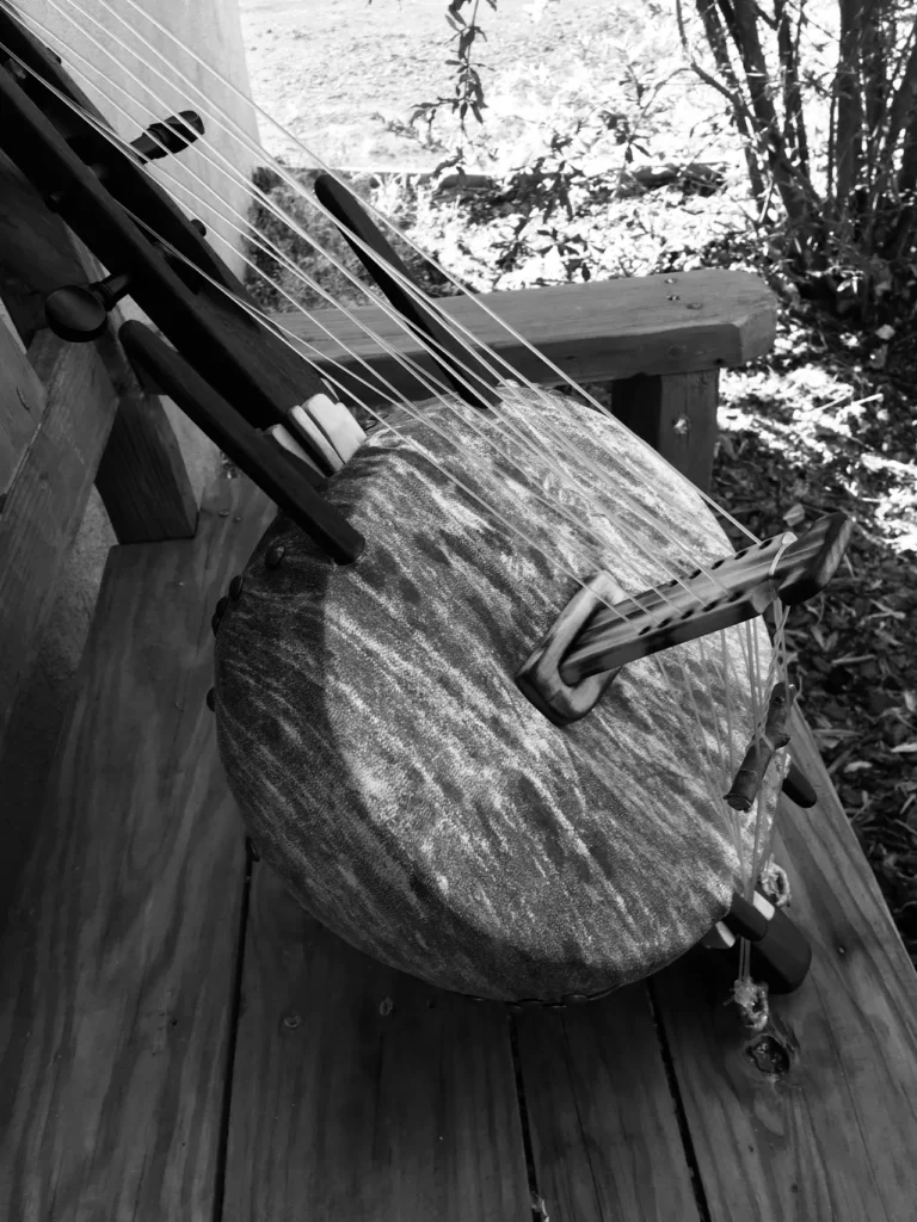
Euclidean distance the calabash body at pixel (455, 732) to the tuning peg at pixel (85, 307) = 36.4 centimetres
camera-to-string holder at pixel (762, 750) distance = 105.4 centimetres
Euclidean the wooden post at pixel (674, 417)–the string holder at pixel (762, 750) = 64.0 centimetres
